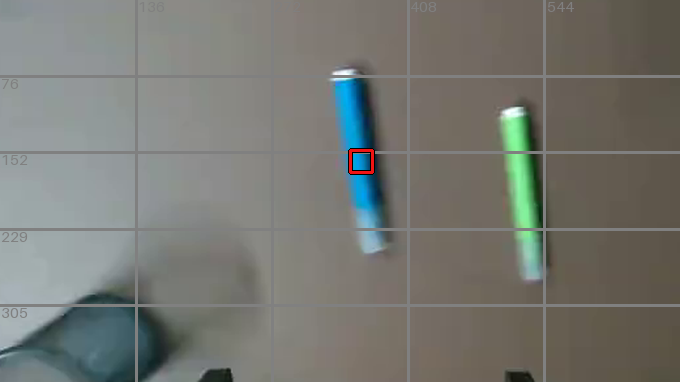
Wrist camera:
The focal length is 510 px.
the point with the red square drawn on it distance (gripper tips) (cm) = 23
